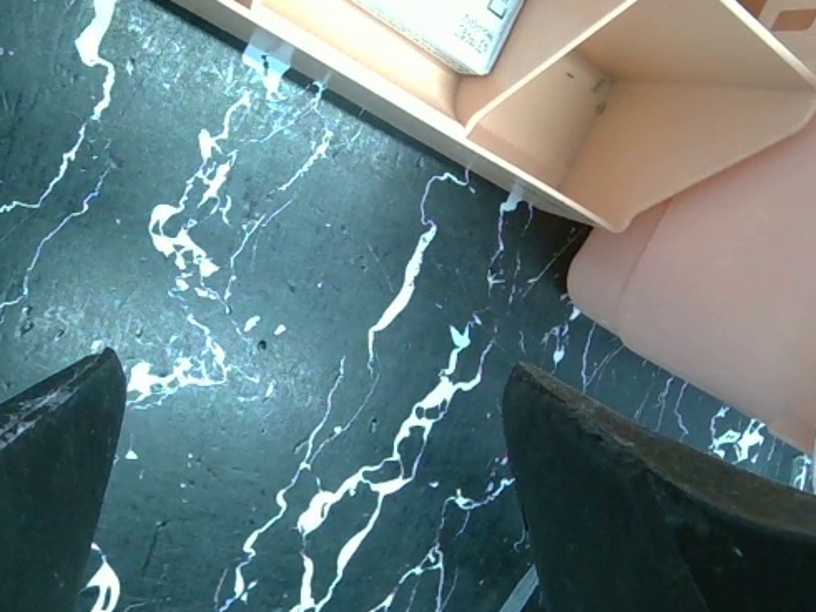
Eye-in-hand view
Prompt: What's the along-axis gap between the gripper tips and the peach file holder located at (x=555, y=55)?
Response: ~10.0 cm

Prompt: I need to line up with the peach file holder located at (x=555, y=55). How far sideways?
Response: right by 7.0 cm

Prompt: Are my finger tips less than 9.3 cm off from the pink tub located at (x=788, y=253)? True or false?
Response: false

